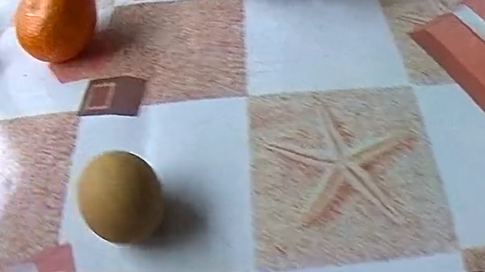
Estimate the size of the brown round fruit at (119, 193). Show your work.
Real span ~ 2.7 cm
Endpoints: (116, 150), (124, 245)
Span in the image = sqrt((124 - 116)**2 + (245 - 150)**2) = 95 px
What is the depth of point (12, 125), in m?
0.16
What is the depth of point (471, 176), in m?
0.14
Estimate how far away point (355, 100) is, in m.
0.16
